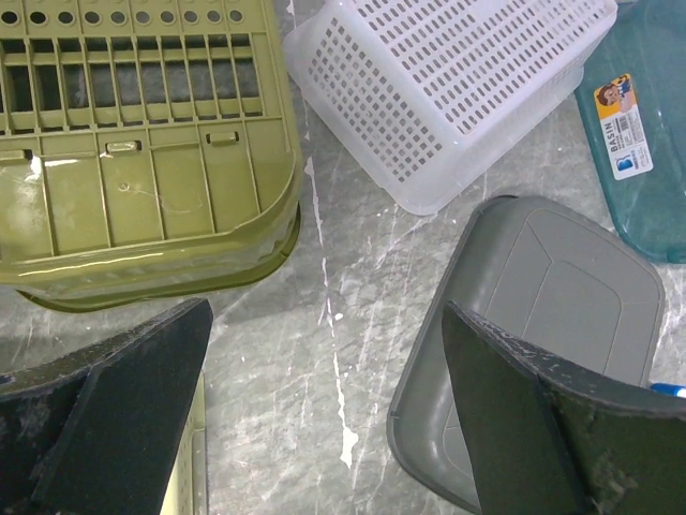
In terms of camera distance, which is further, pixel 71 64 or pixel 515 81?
pixel 515 81

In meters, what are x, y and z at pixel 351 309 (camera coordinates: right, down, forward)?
(0.010, 0.052, 0.447)

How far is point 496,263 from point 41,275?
0.386 m

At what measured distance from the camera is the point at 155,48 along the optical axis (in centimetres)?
28.9

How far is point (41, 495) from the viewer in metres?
0.070

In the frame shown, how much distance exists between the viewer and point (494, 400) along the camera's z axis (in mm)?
101

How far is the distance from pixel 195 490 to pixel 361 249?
28.5cm

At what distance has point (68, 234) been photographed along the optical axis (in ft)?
0.848

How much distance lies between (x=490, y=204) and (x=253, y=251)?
1.046 ft

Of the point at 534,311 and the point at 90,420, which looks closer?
the point at 90,420

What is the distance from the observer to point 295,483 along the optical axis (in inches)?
16.06

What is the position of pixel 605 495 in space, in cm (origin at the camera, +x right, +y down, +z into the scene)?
(4.0, 3.5, 6.3)

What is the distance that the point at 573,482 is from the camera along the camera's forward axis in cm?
6.9

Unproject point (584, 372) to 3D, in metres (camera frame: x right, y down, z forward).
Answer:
(0.049, 0.022, 0.083)

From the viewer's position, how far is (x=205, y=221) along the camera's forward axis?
28.0cm

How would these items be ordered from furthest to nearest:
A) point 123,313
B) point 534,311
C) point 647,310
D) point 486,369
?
point 647,310
point 534,311
point 123,313
point 486,369

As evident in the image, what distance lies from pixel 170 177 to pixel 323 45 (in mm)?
241

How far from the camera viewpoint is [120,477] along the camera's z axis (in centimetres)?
9.4

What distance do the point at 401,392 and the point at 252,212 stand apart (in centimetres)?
26.1

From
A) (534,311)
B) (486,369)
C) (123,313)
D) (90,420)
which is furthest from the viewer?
(534,311)

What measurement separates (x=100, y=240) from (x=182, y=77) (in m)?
0.125

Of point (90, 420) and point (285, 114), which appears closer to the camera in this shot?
point (90, 420)

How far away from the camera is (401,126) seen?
0.417 metres
